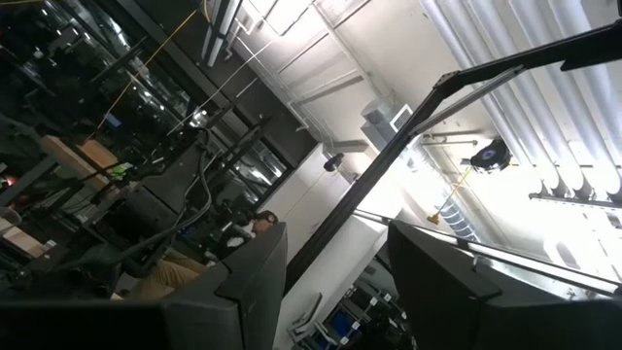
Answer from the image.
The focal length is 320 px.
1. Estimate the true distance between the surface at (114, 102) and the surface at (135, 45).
Just about 0.88m.
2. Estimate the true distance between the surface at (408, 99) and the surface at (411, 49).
Just about 0.62m.
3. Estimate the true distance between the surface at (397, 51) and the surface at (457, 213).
Just about 1.95m.
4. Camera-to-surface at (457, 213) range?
The depth is 3.62m.
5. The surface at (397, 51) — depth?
About 2.86m.
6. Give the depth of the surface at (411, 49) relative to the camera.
Roughly 2.73m from the viewpoint.
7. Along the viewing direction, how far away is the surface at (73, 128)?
Depth: 4.11m.
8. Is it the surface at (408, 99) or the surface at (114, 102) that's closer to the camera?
The surface at (408, 99), by the look of it.
